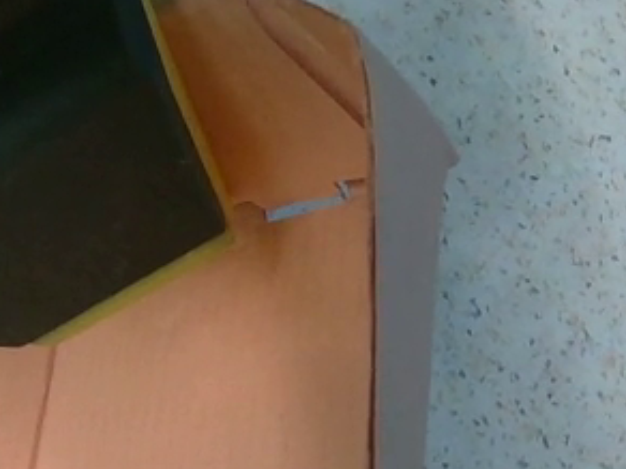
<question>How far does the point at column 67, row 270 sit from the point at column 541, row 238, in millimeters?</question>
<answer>189 mm</answer>
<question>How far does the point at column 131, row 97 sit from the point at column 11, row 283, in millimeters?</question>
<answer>35 mm</answer>
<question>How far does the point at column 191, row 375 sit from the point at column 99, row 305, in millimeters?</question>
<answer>45 mm</answer>
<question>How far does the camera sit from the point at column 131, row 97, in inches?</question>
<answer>3.4 in</answer>
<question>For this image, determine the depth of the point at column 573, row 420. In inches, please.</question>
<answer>10.0 in</answer>
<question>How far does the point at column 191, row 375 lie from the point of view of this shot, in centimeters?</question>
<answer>15.9 cm</answer>
